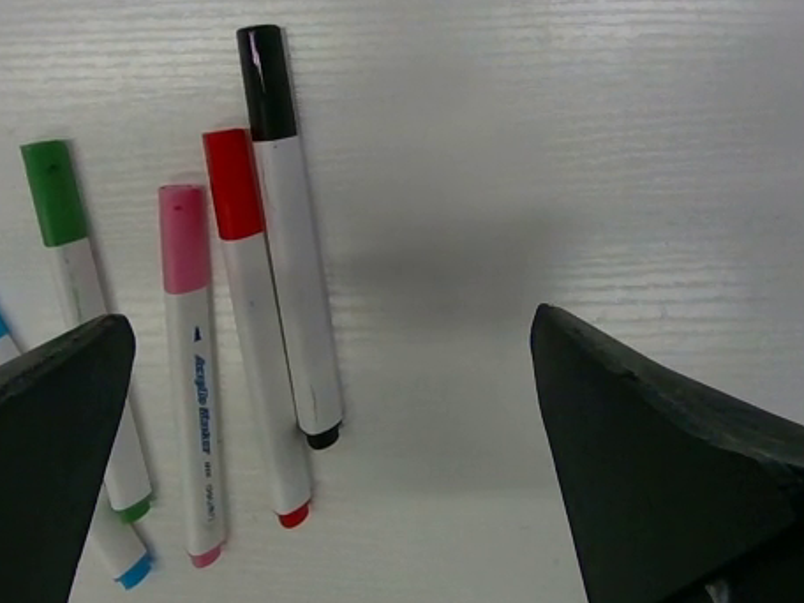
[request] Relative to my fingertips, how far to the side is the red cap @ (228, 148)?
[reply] Best guess: 3.0 centimetres to the left.
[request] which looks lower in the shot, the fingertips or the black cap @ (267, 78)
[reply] The fingertips are lower in the shot.
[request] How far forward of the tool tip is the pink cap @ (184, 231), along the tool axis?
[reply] Around 5.1 centimetres forward.
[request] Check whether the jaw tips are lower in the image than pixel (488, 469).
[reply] No.
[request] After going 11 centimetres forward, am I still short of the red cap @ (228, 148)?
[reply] No
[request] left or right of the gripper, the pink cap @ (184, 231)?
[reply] My answer: left.
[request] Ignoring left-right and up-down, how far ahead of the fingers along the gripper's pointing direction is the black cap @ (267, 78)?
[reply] 7.3 centimetres more.
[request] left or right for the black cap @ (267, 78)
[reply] From what I can see, left.
